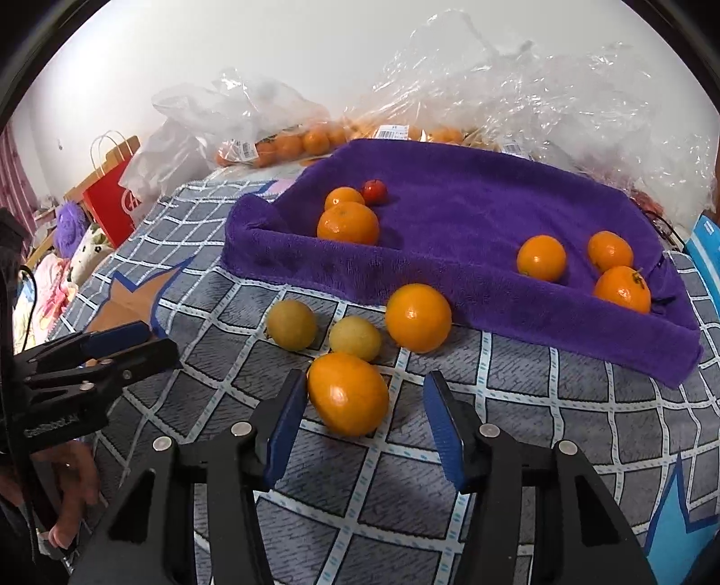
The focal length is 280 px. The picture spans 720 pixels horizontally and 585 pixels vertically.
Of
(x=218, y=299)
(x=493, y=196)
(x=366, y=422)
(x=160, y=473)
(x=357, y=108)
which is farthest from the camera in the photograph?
(x=357, y=108)

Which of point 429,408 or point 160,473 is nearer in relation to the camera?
point 160,473

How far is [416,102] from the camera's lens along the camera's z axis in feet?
0.951

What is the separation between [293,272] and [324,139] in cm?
29.6

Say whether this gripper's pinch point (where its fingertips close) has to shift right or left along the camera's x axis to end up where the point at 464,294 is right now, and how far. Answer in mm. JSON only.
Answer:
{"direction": "right", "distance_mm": 48}

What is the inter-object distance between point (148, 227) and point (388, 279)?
352mm

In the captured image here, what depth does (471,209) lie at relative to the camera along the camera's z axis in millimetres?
219

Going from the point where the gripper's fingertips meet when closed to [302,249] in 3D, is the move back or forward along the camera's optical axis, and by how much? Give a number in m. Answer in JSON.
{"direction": "forward", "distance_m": 0.024}

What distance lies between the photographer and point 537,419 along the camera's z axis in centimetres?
10.6

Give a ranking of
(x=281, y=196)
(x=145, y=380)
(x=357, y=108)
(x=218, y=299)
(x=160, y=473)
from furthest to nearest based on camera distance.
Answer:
(x=357, y=108), (x=281, y=196), (x=218, y=299), (x=145, y=380), (x=160, y=473)

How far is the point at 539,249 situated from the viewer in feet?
0.470

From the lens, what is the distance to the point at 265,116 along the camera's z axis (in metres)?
0.268

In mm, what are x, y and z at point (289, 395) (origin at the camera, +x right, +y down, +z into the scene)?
(-27, 32, 92)

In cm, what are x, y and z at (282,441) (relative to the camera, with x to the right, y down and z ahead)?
(-2.5, 4.1, 7.5)

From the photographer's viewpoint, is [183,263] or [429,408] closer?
[429,408]

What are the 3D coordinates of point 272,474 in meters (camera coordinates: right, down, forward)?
(-0.025, 0.045, 0.062)

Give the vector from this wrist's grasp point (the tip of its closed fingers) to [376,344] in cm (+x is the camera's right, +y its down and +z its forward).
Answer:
(0.4, -1.9, 0.1)

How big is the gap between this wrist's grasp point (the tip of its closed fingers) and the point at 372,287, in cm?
5.2

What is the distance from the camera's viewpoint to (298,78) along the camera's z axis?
0.353 m

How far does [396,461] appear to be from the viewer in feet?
0.338

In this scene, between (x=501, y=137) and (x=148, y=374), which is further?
(x=501, y=137)

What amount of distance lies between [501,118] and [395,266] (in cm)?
27.9

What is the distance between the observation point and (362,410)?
0.100 meters

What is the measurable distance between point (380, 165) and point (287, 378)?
0.813ft

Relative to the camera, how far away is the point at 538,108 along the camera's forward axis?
0.681 feet

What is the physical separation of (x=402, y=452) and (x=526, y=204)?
244 millimetres

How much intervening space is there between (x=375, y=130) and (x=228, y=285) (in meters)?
0.292
